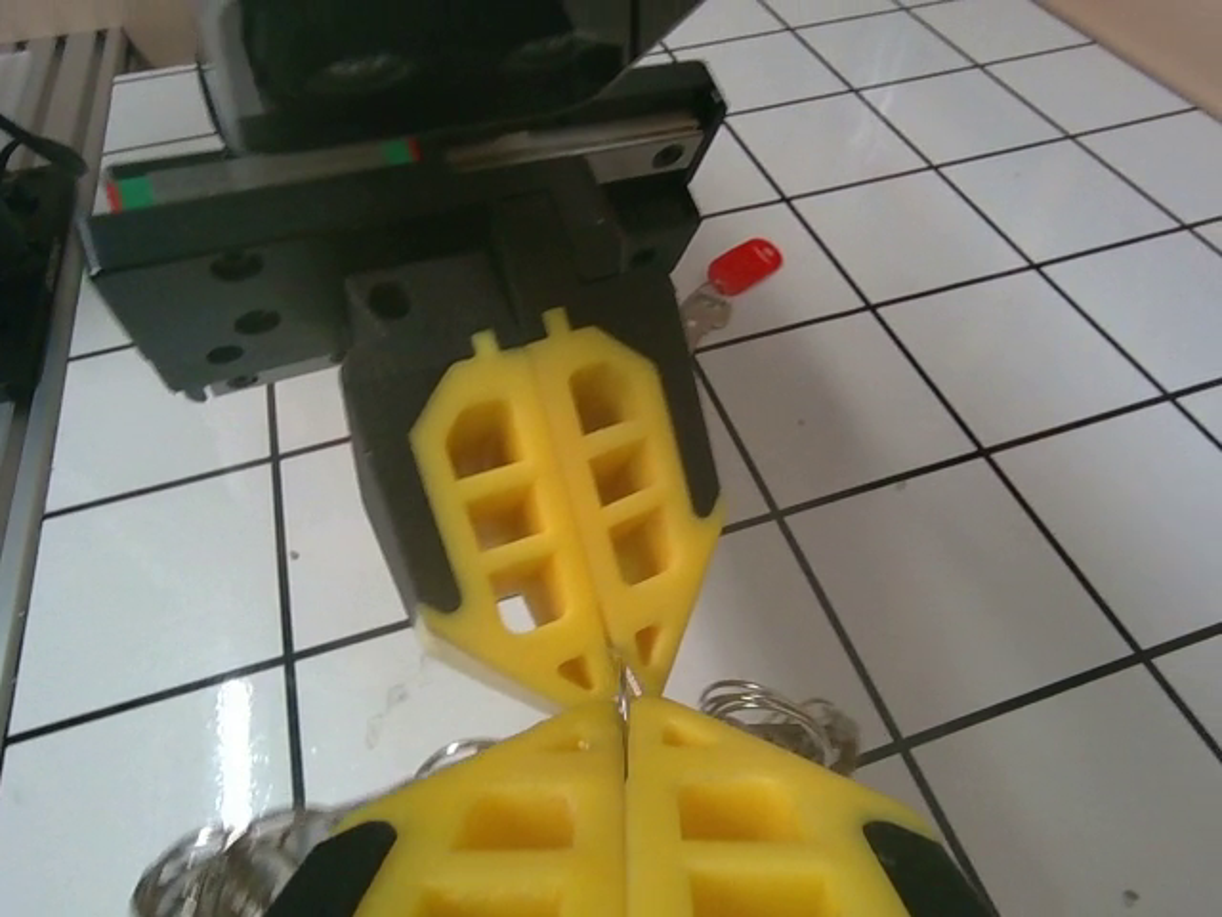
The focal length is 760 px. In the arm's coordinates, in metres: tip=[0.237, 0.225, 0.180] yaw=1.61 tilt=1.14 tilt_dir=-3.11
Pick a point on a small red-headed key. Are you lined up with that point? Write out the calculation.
Small red-headed key: at (749, 262)
Going straight down, the gripper lands: below the image
Offset right in the image ≈ 0.074 m
Offset up in the image ≈ 0.306 m
Image right, in the arm's axes = (cos(yaw), sin(yaw)) = (cos(1.61), sin(1.61)) = (-0.039, 0.999)
Image up, in the arm's axes = (-sin(yaw), cos(yaw)) = (-0.999, -0.039)
Move = offset right × image right + offset up × image up = 0.074 × (-0.039, 0.999) + 0.306 × (-0.999, -0.039) = (-0.309, 0.062) m
Target = tip + move = (0.237, 0.225) + (-0.309, 0.062) = (-0.072, 0.287) m
Length of the move = √((-0.309)² + 0.062²) = 0.315 m
Lined up (within 0.02 m)? 0.315 ≥ 0.02, so no
